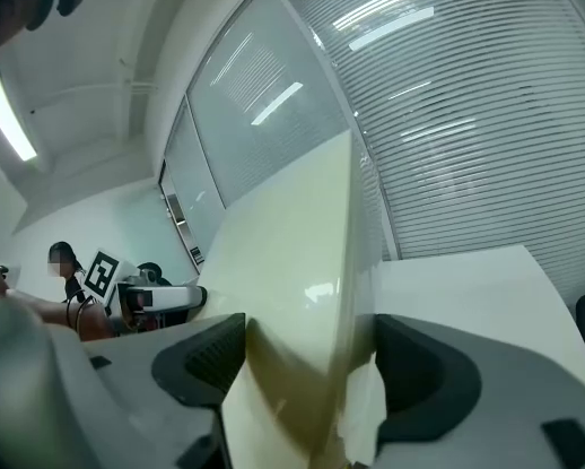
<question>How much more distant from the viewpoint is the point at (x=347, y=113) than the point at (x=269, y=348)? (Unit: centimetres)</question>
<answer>42.7</answer>
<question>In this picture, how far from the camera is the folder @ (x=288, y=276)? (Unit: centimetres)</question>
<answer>9.5</answer>
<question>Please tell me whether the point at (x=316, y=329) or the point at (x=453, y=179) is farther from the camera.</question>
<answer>point at (x=453, y=179)</answer>
